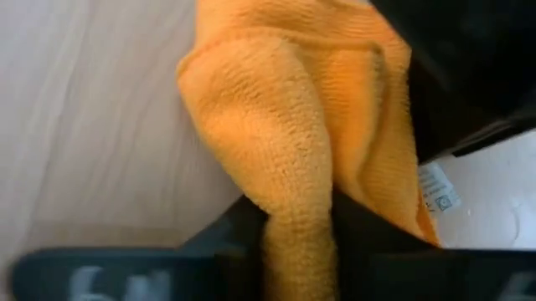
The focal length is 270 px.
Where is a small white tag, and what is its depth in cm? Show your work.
Position in the image: (441, 197)
Opposite edges: (426, 165), (447, 210)
Size in pixels = sqrt((447 - 426)**2 + (210 - 165)**2) = 50 px
Real size ~ 2.0 cm
Depth = focal length * real size / size in pixels = 270 * 2.0 / 50 = 10.8 cm
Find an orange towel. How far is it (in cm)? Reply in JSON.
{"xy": [291, 72], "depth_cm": 8.9}
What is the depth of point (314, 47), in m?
0.104
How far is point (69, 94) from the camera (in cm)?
7.5
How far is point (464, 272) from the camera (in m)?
0.037
